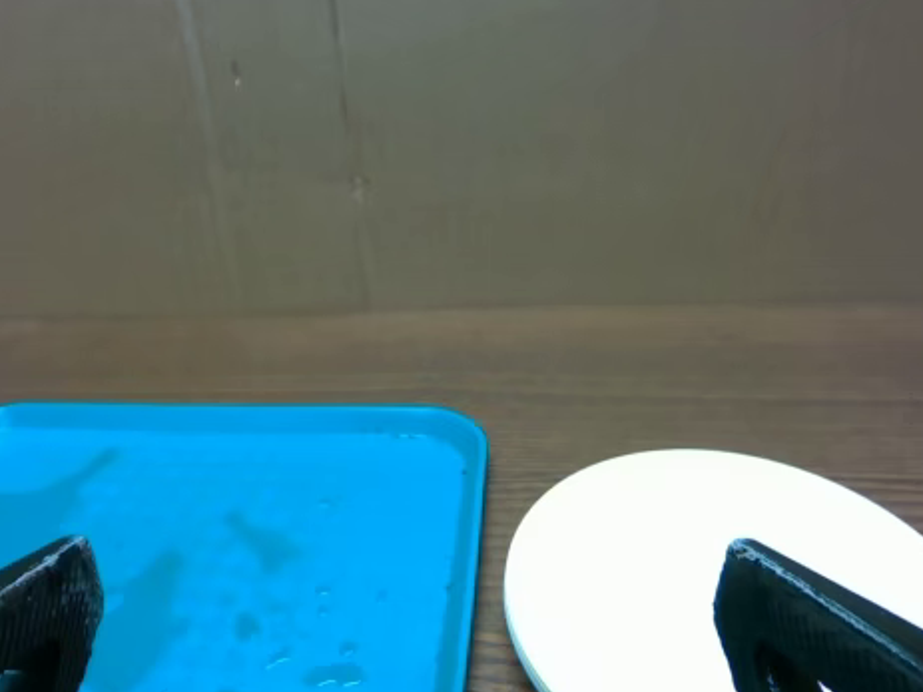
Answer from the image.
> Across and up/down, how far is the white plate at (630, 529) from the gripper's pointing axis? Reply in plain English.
It's 11.5 centimetres right and 15.6 centimetres down in the gripper's frame.
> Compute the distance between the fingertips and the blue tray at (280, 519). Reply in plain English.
approx 30.0 centimetres
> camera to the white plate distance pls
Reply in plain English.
Its depth is about 33.0 centimetres.
